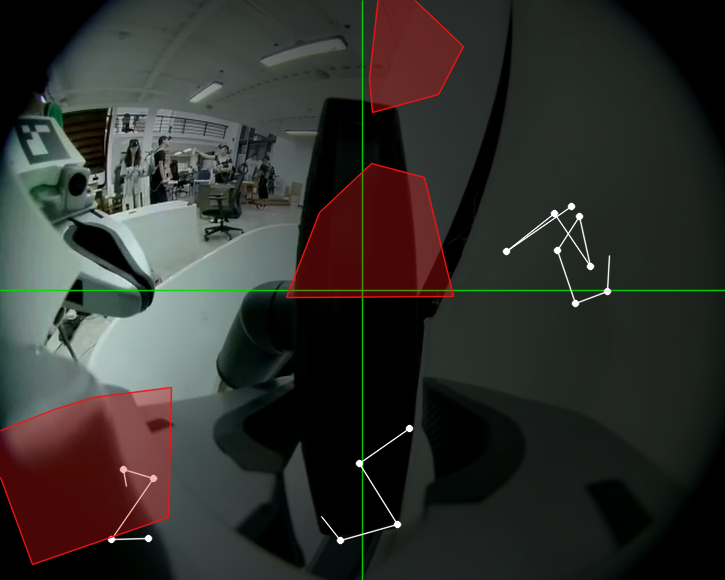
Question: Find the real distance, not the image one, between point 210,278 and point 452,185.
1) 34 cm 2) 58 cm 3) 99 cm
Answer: 3

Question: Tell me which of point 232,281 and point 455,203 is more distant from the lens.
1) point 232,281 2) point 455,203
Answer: 1

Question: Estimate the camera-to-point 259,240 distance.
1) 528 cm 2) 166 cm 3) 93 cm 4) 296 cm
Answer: 3

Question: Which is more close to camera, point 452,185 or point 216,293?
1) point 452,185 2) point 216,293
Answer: 1

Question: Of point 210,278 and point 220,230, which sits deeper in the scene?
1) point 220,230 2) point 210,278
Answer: 1

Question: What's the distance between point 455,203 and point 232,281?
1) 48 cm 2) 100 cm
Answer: 2

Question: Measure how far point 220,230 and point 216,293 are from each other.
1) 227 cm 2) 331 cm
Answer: 1

